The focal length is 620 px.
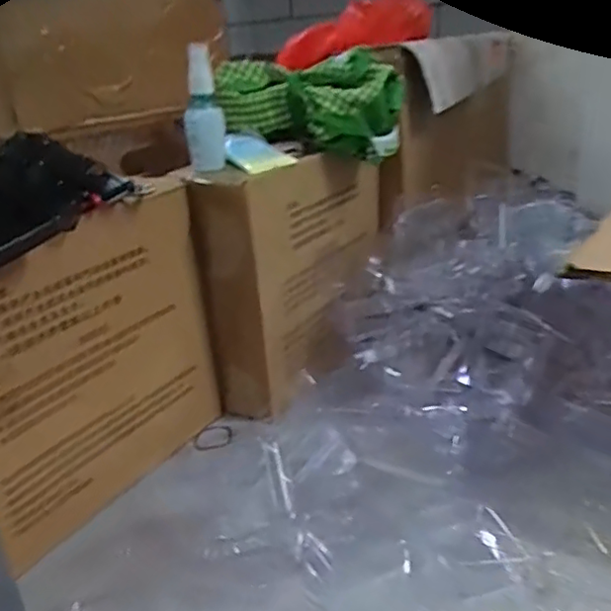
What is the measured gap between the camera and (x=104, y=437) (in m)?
0.585

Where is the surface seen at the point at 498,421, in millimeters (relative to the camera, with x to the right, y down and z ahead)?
(179, 107, 571)

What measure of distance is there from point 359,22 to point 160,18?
0.859ft

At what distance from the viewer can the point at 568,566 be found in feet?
1.590

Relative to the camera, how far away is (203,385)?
67.7cm

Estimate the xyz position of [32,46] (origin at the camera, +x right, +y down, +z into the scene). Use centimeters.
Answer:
(-31.1, -29.4, 70.2)

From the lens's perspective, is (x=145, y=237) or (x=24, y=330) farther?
(x=145, y=237)

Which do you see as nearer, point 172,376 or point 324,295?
point 172,376

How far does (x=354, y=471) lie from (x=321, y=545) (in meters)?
0.083

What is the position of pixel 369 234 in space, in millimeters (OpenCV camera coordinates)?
(84, -93, 810)

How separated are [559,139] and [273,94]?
1.697 ft

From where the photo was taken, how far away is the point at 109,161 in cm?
78.7

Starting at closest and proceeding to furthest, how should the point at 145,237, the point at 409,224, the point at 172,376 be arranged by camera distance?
the point at 145,237 → the point at 172,376 → the point at 409,224

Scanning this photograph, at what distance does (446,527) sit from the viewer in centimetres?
52.4

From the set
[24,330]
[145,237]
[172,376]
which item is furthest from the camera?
[172,376]

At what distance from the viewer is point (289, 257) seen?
0.663 metres

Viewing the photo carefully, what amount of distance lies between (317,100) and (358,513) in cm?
43.1

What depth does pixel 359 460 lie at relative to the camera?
0.576 m

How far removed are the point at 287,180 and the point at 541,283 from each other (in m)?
0.288

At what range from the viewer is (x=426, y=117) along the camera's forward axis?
2.523 ft

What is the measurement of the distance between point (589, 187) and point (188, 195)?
67.3 cm

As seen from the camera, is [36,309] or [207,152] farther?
[207,152]

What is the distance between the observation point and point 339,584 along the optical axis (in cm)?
47.6
